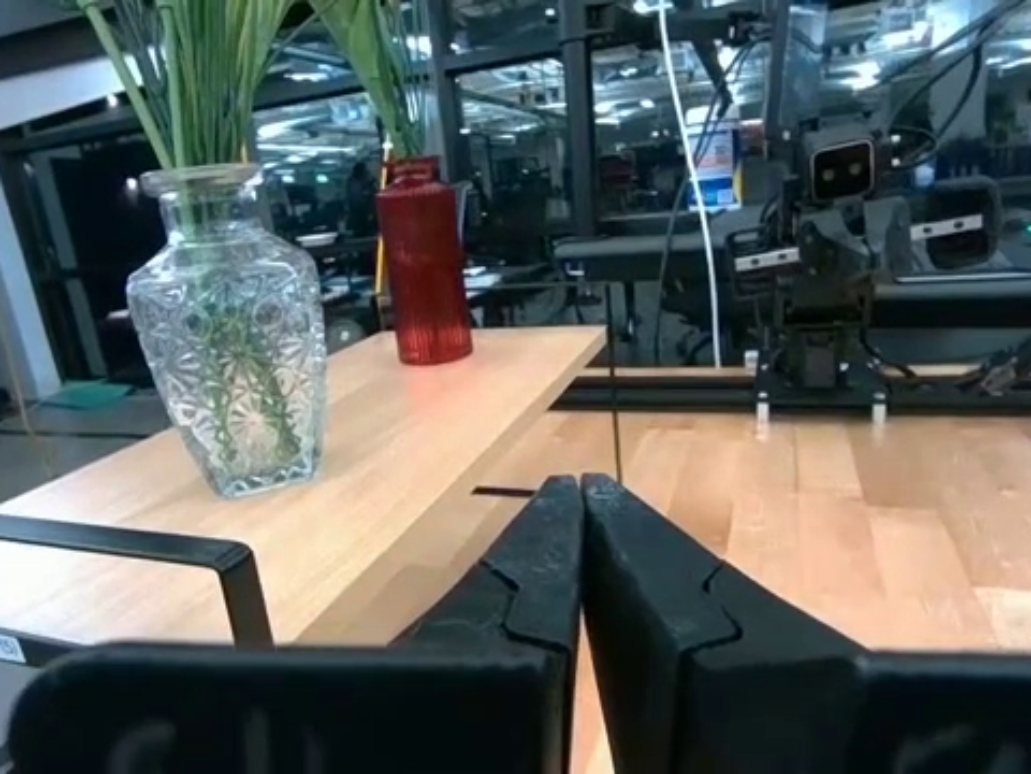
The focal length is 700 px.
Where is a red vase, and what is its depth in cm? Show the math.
Position in the image: (415, 203)
Edges: (387, 266), (461, 255)
Span in pixels = √((461 − 387)² + (266 − 255)²) = 75 px
Physical span ≈ 5.0 cm
Distance from the camera = focal length × physical span ÷ span in pixels = 700 × 5.0 ÷ 75 = 46.7 cm
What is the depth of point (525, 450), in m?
0.699
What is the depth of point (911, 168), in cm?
53.0
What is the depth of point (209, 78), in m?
0.254
